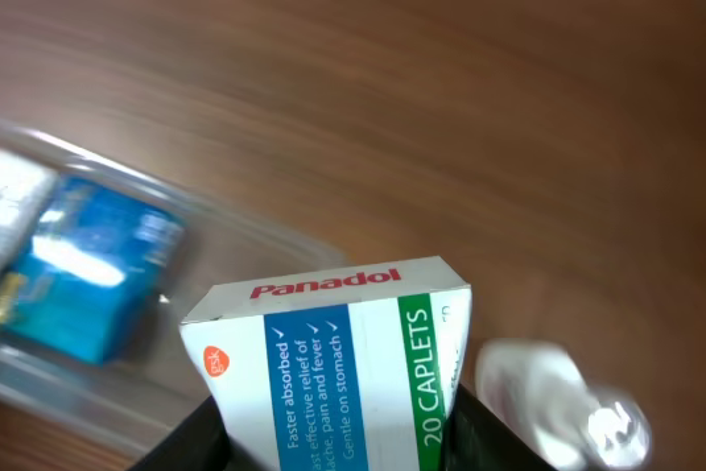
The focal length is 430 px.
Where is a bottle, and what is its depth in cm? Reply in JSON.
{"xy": [581, 424], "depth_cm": 18.4}
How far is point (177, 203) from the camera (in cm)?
33.3
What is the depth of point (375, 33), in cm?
37.6
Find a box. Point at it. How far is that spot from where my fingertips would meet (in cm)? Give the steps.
Where the fingertips would meet: at (351, 393), depth ~ 9.5 cm
Box: at (325, 348), depth ~ 7.1 cm
Forward = object depth - fingertip depth = 7.1 - 9.5 = -2.4 cm
Right of the fingertips ~ -0.4 cm
Down from the fingertips ~ -1.6 cm
Total distance = sqrt(forward**2 + right**2 + down**2) = sqrt((-2.4)**2 + (-0.4)**2 + (-1.6)**2) = 2.9 cm
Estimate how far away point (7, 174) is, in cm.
28.7
